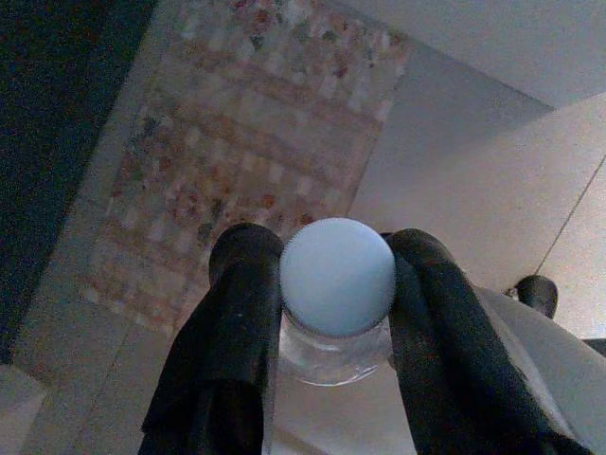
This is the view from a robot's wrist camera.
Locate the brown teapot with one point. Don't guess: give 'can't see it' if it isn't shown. can't see it
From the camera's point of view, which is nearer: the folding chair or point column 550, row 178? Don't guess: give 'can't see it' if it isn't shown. can't see it
Give the pixel coordinates of a pale blue round cap. Don't guess: give 'can't see it' if it isn't shown. column 338, row 276
